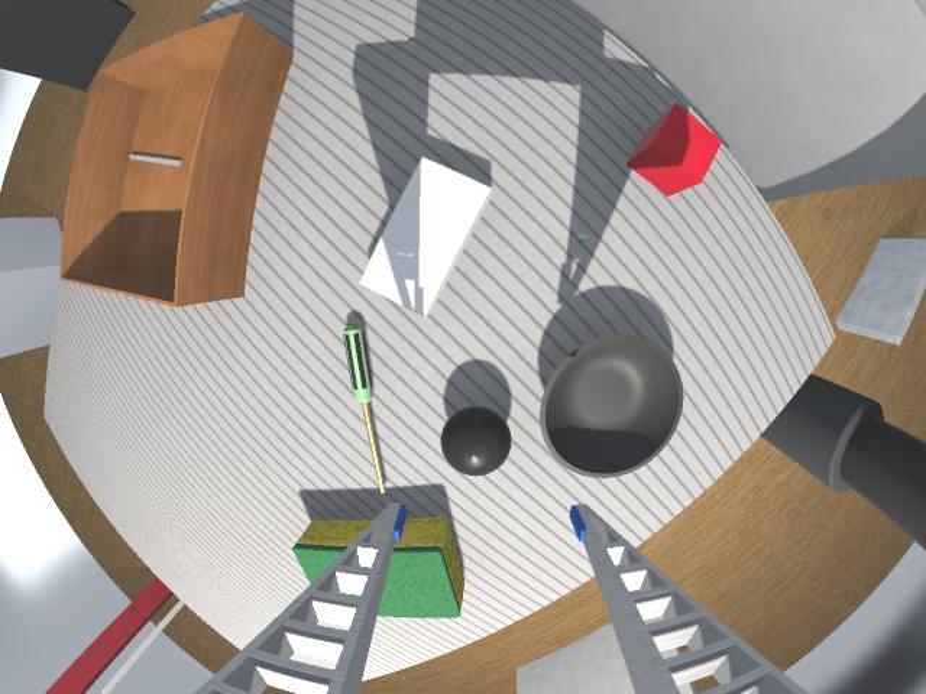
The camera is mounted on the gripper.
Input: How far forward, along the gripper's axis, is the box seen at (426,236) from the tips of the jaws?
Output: Around 6.7 centimeters
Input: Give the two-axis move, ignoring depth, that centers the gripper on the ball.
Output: Left 0.4 centimeters / up 0.8 centimeters
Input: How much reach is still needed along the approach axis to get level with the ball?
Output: Around 5.2 centimeters
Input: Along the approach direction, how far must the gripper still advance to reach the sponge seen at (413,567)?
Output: Around 5.7 centimeters
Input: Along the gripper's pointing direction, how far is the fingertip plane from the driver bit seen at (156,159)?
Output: Around 9.7 centimeters
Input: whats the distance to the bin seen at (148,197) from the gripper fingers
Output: Around 33.7 centimeters
